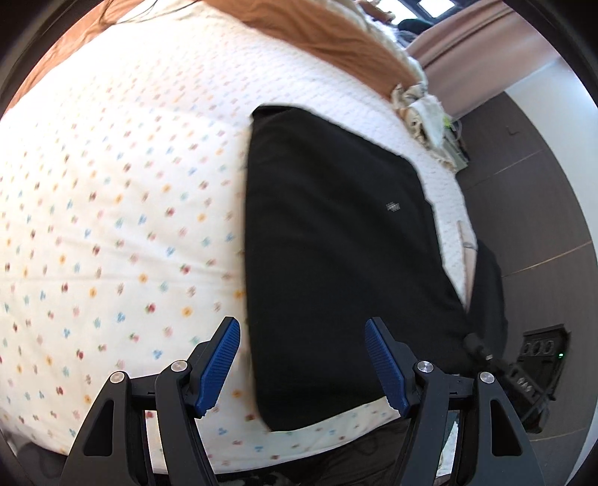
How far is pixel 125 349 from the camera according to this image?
13.4cm

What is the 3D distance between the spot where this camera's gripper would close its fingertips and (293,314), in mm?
57

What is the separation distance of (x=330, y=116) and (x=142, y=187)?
1.213 feet

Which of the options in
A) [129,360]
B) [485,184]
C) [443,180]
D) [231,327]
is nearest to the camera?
[231,327]

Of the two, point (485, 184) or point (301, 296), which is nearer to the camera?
point (301, 296)

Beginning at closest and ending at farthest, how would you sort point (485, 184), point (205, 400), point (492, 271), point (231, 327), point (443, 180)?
1. point (205, 400)
2. point (231, 327)
3. point (492, 271)
4. point (443, 180)
5. point (485, 184)

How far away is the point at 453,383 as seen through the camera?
2.51 inches

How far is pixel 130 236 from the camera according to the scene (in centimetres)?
16.2

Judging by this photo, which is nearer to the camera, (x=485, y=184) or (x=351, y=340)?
(x=351, y=340)

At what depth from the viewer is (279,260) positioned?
0.651ft

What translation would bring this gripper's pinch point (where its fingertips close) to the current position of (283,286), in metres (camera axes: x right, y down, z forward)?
(-0.013, -0.012, 0.061)

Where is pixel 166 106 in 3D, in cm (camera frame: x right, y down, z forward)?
(-17.4, -20.0, 21.2)

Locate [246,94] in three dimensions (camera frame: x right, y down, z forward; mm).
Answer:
(-86, -269, 296)

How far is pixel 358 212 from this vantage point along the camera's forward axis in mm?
251

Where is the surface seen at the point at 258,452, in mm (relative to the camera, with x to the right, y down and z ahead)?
(-39, 183, 158)

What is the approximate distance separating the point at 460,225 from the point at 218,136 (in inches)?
26.29

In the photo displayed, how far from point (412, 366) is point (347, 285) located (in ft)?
0.474

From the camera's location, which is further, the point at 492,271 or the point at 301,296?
the point at 492,271

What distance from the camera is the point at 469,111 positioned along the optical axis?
1.202 m

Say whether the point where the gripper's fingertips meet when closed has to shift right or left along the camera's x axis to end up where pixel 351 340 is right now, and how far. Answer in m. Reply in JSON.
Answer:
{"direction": "right", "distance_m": 0.048}

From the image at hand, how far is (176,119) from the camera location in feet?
0.709

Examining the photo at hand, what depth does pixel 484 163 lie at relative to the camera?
3.880 feet

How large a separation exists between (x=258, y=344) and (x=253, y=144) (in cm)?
21.8

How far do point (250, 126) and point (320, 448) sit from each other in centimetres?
41.0

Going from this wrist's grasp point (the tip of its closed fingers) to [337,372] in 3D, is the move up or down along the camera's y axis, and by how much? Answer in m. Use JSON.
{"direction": "down", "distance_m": 0.063}

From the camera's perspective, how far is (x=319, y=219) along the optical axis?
0.226 m

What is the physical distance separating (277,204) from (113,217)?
161mm
